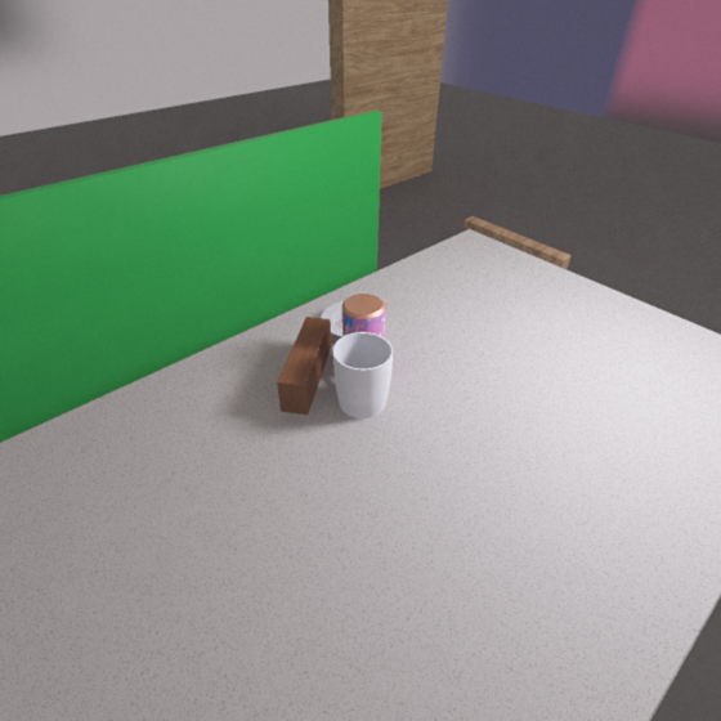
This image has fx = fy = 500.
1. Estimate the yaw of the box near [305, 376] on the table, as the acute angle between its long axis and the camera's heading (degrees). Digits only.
9
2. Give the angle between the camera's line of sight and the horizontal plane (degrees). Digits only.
40
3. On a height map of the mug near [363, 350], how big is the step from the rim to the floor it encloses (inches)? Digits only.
4
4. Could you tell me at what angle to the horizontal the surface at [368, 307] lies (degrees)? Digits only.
1
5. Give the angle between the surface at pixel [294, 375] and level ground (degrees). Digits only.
0
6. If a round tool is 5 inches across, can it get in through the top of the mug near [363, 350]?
Nope.
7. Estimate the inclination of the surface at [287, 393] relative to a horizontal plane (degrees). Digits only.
90
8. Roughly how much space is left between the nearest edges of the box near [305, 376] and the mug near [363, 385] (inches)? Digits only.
1
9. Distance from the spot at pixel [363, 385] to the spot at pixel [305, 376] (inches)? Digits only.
4
